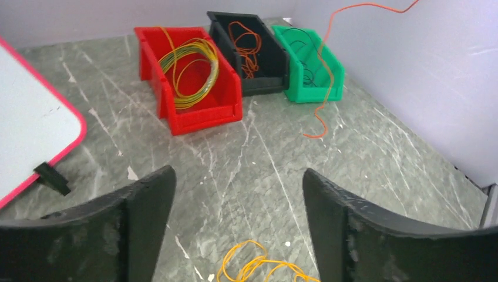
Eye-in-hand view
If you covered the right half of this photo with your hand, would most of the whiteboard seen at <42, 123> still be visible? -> Yes.
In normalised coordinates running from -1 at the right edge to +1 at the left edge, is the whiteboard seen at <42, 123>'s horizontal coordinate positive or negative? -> Positive.
